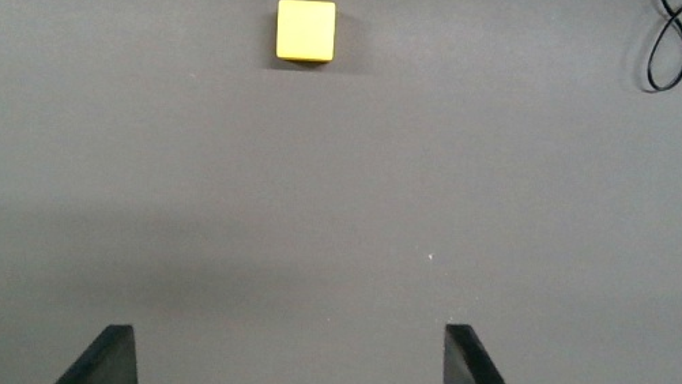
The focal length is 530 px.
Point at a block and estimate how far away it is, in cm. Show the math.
Pixel: (305, 22)
Endpoints: (304, 60), (307, 0)
Apparent span = √((307 − 304)² + (60 − 0)²) = 60 px
True span ≈ 5.2 cm
Depth = focal length × true span / apparent span = 530 × 5.2 / 60 = 45.9 cm
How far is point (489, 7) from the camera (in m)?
0.505
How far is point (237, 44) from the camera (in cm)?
51.2
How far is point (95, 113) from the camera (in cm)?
52.4
